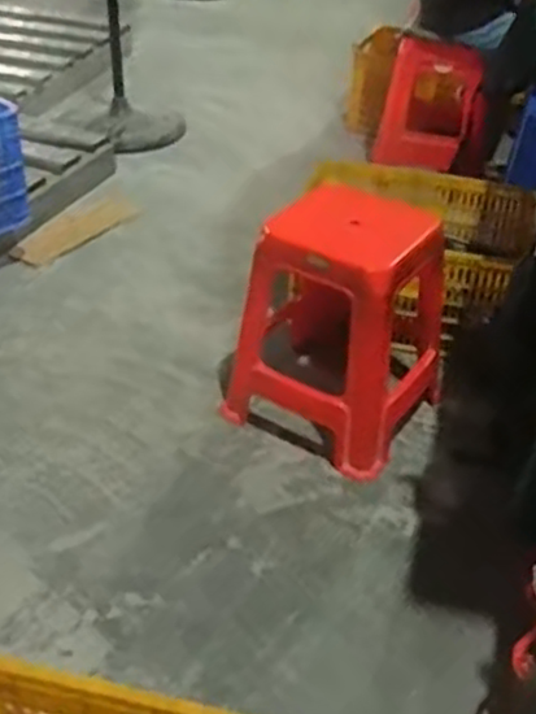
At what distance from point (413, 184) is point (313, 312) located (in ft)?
1.743

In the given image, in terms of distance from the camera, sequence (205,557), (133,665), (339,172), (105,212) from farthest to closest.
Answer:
(105,212) > (339,172) > (205,557) > (133,665)

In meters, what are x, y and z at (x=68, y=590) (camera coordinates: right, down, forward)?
(-0.335, 0.393, 1.467)

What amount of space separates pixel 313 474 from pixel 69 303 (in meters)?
0.943

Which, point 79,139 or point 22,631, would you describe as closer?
point 22,631

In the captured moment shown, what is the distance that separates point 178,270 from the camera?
240.5 centimetres

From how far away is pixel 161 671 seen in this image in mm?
1347

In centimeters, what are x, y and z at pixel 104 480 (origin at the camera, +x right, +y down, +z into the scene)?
(-31.8, 24.2, 168.9)

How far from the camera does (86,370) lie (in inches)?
75.37

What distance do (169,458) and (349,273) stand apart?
0.531m

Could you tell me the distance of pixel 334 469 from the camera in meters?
1.717

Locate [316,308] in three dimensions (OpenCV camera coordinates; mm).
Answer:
(115, -116, 1993)

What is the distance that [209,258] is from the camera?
2426 mm

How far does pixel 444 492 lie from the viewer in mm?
1792

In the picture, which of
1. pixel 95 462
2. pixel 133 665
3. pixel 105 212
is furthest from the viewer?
pixel 105 212

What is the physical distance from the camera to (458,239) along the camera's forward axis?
7.301 ft

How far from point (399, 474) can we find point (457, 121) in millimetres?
1457

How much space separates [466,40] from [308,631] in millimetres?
1905

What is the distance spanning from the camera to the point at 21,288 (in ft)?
7.334

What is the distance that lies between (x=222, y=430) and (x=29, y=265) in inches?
31.92

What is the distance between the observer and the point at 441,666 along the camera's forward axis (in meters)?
1.365

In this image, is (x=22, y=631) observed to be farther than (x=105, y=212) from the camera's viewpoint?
No
